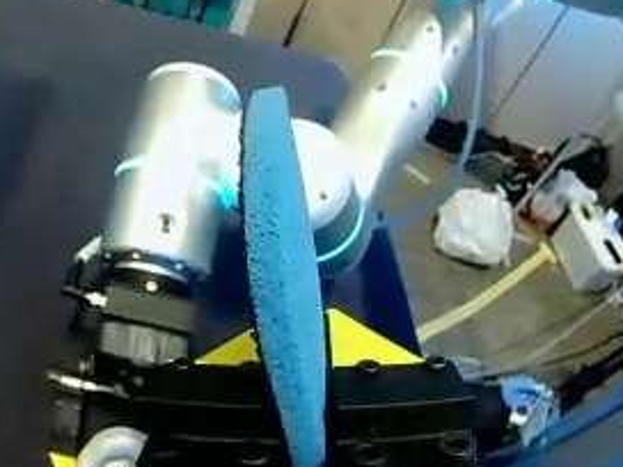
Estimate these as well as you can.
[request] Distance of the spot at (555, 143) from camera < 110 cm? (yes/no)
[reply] no
